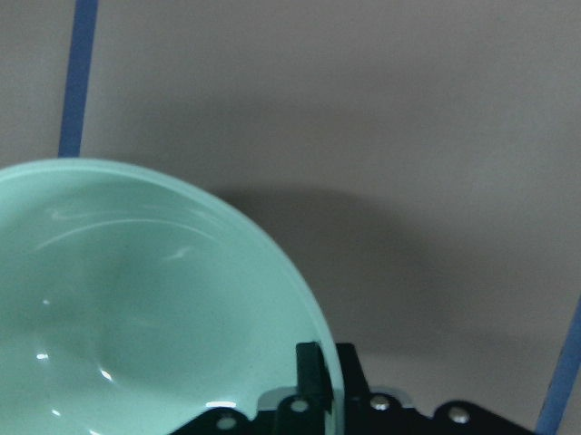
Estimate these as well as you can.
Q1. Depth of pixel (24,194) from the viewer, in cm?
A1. 15.5 centimeters

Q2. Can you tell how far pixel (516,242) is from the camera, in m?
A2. 0.189 meters

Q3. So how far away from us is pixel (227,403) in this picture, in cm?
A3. 18.3 centimeters

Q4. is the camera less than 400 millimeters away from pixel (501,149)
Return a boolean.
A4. true

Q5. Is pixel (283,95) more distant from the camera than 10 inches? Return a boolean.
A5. false

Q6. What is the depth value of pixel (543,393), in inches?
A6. 7.9 inches

